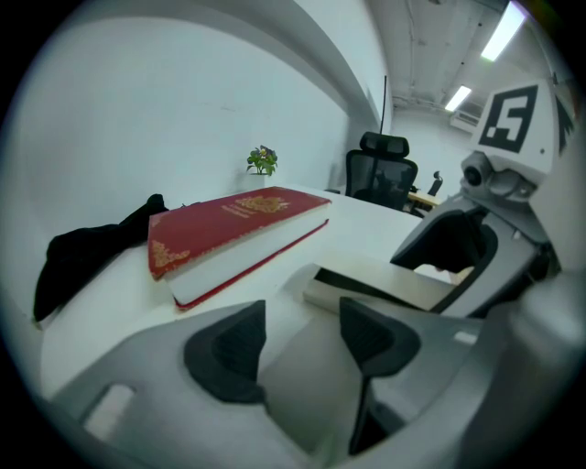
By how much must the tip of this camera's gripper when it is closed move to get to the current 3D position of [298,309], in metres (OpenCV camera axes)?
(-0.007, 0.014, 0.003)

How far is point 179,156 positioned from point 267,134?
32.2 cm

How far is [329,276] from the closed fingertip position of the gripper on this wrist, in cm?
2.7

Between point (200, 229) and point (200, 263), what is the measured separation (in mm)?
48

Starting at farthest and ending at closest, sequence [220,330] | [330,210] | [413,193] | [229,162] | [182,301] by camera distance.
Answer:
1. [413,193]
2. [229,162]
3. [330,210]
4. [182,301]
5. [220,330]

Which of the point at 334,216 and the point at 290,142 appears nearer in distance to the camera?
the point at 334,216

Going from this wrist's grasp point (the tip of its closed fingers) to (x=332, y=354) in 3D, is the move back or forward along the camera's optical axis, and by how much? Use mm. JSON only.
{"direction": "back", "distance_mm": 32}

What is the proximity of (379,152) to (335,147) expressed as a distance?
1.041 feet

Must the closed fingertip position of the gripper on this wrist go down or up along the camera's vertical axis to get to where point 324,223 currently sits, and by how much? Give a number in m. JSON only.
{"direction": "up", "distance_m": 0.072}

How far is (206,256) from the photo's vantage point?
0.100 meters

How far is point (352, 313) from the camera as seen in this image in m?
0.077

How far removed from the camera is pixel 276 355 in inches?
3.02

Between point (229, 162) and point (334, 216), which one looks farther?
point (229, 162)

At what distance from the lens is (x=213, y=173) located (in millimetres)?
358

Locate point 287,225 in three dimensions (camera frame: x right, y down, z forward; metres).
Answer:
(-0.013, -0.010, 0.178)

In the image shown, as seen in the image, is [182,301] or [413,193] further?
[413,193]

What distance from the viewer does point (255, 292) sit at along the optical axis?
125 millimetres

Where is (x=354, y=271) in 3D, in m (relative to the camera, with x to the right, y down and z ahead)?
(0.051, 0.034, 0.116)

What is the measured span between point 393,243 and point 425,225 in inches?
4.50

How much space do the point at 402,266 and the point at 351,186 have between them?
0.934 metres

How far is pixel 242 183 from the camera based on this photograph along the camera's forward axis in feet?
1.473

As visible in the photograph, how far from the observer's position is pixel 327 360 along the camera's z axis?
0.246 ft

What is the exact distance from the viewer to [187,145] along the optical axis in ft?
0.867

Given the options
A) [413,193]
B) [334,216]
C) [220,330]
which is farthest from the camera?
[413,193]

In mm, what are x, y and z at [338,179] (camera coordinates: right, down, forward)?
(357, -475, 1154)

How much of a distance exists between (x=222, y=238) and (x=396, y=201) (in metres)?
1.080

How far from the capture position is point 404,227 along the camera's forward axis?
0.944ft
